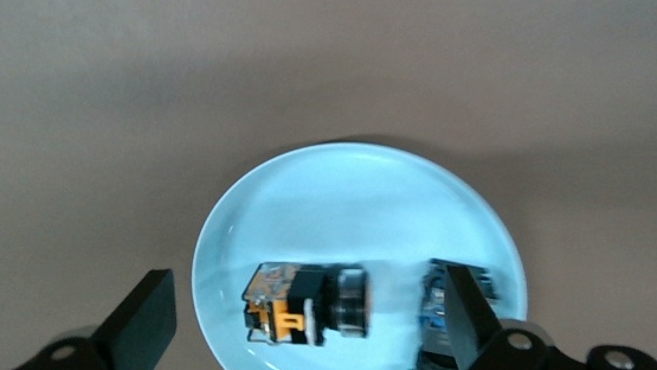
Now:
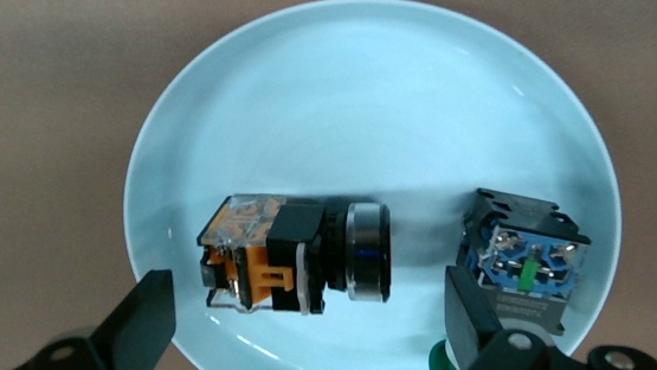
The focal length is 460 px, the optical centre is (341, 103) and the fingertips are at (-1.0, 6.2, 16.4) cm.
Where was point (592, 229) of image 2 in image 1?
[506, 290]
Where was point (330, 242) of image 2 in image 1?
[327, 297]
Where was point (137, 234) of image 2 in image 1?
[200, 290]
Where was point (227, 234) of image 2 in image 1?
[261, 292]
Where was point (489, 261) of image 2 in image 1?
[433, 311]
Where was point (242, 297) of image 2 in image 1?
[270, 334]
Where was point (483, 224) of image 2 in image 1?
[431, 285]
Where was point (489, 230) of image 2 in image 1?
[433, 289]
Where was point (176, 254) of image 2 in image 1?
[225, 304]
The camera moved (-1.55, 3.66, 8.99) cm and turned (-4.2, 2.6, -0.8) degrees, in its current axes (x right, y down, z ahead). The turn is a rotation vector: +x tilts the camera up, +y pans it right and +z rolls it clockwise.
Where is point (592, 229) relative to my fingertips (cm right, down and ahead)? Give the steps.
Same point in image 1: (506, 290)
Lens distortion: small
With the camera's turn undone = (506, 290) rotated by (4.2, -2.6, 0.8) degrees = (477, 251)
Shift in x = 477 - 592 = -115 px
Pixels from centre = 477 - 341 = 136 px
Depth = (focal length * move right - pixels from centre * move ahead) / shift = (460 * (-1.55) - 136 * 8.99) / (-115) = (-713 - 1222.64) / (-115) = -1935.64 / (-115) = 16.8 cm
Right of the camera = (x - centre x) * depth / focal length = (592 - 341) * 16.8 / 460 = 9.2 cm
Down from the camera = (y - centre y) * depth / focal length = (229 - 103) * 16.8 / 460 = 4.6 cm
From the fingertips = (right, down, depth) - fingertips = (9.2, 4.6, 16.8) - (-1.0, 6.2, 16.4) = (10.2, -1.6, 0.4) cm
Between the fingers? no
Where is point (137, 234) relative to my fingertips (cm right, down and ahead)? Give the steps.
Same point in image 1: (200, 290)
Lens distortion: small
With the camera's turn undone = (200, 290) rotated by (4.2, -2.6, 0.8) degrees = (179, 252)
Shift in x = 179 - 137 = 42 px
Pixels from centre = 179 - 341 = -162 px
Depth = (focal length * move right - pixels from centre * move ahead) / shift = (460 * (-1.55) - (-162) * 8.99) / 42 = (-713 - (-1456.38)) / 42 = 743.38 / 42 = 17.7 cm
Right of the camera = (x - centre x) * depth / focal length = (137 - 341) * 17.7 / 460 = -7.8 cm
Down from the camera = (y - centre y) * depth / focal length = (234 - 103) * 17.7 / 460 = 5.0 cm
From the fingertips = (right, down, depth) - fingertips = (-7.8, 5.0, 17.7) - (-1.0, 6.2, 16.4) = (-6.8, -1.2, 1.3) cm
Between the fingers? no
